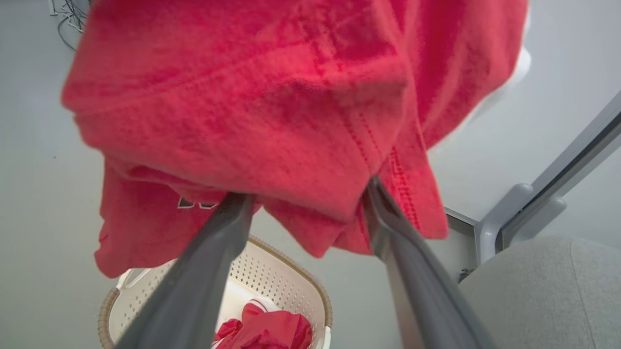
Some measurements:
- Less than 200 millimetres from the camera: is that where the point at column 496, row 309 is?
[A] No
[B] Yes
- [A] No
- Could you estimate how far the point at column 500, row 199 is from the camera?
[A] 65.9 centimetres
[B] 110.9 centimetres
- [A] 65.9 centimetres
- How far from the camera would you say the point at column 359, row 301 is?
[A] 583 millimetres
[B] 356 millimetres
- [A] 583 millimetres
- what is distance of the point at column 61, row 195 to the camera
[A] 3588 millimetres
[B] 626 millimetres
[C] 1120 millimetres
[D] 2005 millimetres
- [B] 626 millimetres
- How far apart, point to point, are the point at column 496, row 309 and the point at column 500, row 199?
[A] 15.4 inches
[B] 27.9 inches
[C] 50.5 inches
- [A] 15.4 inches
